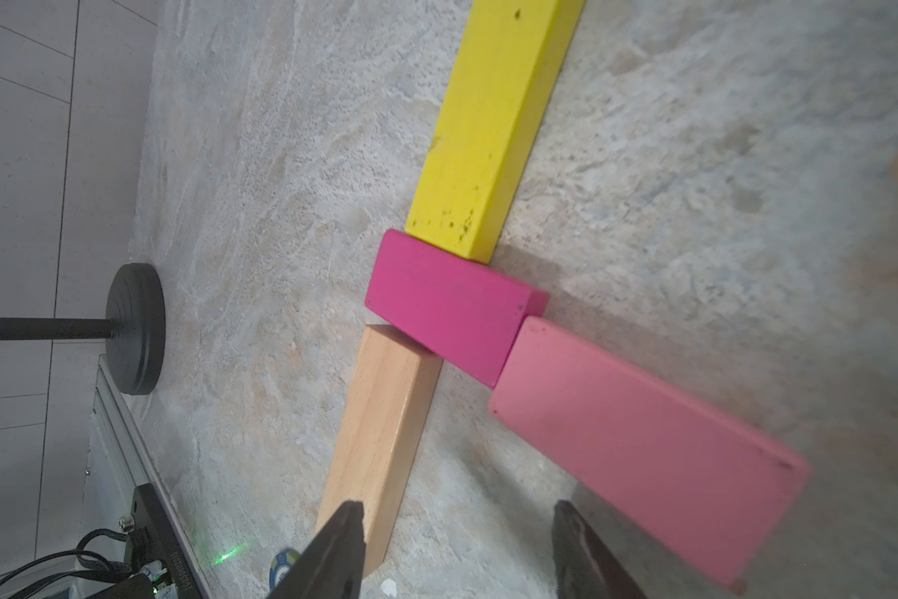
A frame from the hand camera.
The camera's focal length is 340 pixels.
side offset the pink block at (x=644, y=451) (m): 0.042 to the right
